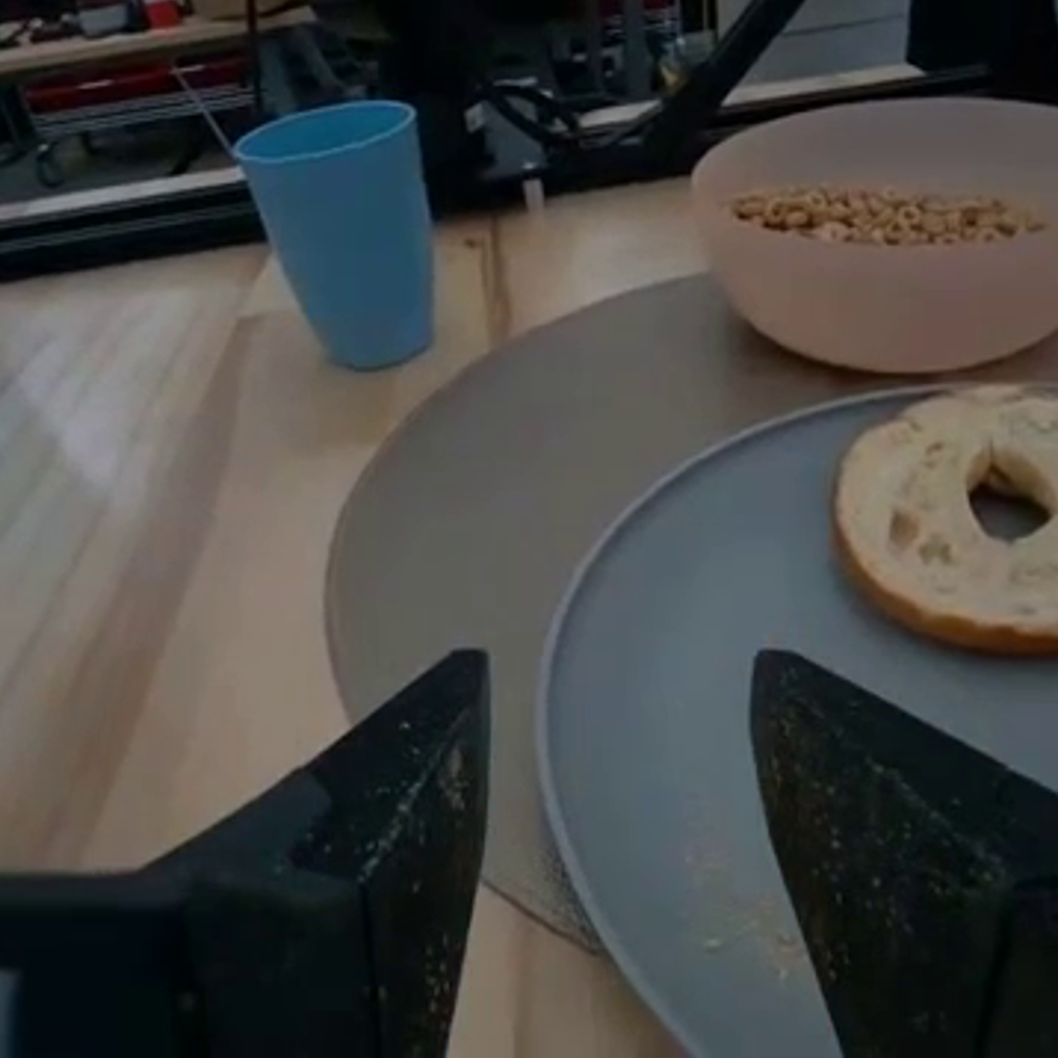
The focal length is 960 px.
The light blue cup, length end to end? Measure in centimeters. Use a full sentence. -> The estimate for the length of the light blue cup is 11.8 cm.
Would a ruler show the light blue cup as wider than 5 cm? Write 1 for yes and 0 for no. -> 1
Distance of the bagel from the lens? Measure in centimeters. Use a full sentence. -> Looking through the camera, the bagel is about 25.2 cm away.
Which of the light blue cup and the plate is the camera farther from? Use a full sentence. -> For the light blue cup versus the plate, the deeper object is the light blue cup.
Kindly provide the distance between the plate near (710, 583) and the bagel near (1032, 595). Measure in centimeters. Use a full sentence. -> The 3D distance between the plate near (710, 583) and the bagel near (1032, 595) comes to 8.7 cm.
